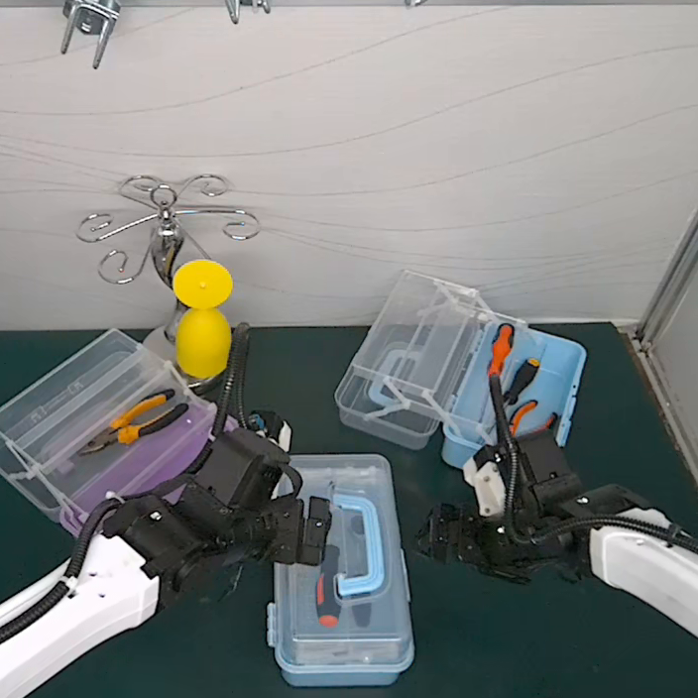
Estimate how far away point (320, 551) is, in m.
0.716
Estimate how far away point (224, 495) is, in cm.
59.8
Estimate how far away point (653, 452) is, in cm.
110.8
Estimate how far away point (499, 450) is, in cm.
73.9
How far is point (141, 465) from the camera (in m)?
0.959
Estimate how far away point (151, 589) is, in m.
0.529
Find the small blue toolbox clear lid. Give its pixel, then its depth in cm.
(408, 380), 103.9 cm
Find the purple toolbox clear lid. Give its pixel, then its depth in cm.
(113, 405), 99.8 cm
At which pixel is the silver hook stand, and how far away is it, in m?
(157, 237), 0.966 m
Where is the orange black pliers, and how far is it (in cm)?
(139, 420), 99.4 cm
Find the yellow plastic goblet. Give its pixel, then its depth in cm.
(204, 335), 98.4 cm
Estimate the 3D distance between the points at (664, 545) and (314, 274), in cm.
69.8
